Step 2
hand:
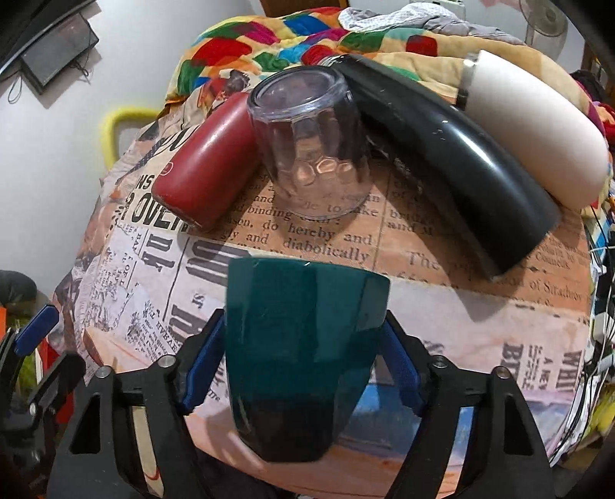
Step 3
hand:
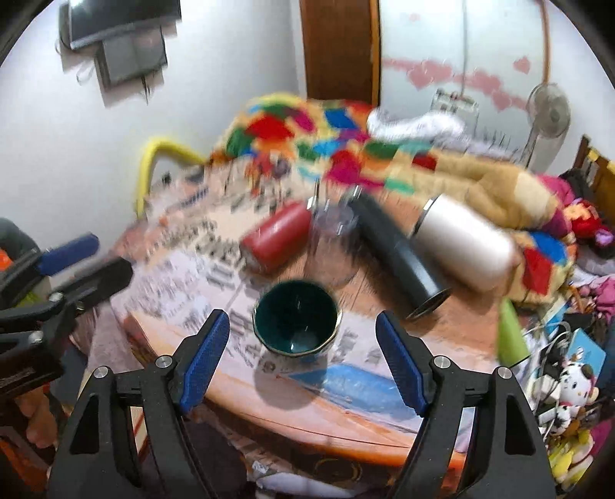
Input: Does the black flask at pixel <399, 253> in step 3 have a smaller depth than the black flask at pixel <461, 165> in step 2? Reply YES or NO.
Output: NO
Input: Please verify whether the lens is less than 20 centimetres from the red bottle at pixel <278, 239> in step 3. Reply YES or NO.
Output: NO
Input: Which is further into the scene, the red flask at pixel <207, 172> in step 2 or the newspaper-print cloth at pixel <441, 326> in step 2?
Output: red flask
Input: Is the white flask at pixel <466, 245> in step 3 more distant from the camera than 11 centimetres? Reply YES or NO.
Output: YES
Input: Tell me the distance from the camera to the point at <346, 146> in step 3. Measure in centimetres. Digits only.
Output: 73.7
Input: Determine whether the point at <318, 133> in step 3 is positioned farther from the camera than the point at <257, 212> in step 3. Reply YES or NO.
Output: YES
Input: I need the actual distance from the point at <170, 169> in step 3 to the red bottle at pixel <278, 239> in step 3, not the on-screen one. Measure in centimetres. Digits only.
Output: 139.5
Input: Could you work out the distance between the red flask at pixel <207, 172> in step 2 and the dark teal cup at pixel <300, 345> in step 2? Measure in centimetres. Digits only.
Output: 12.7
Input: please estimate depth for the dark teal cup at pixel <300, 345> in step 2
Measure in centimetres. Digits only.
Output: 7.5
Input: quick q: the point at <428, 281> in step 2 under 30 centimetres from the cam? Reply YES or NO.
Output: YES
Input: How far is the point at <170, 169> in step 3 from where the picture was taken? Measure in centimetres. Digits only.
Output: 130.9
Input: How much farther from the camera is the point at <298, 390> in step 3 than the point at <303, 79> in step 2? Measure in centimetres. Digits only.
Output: 12.5
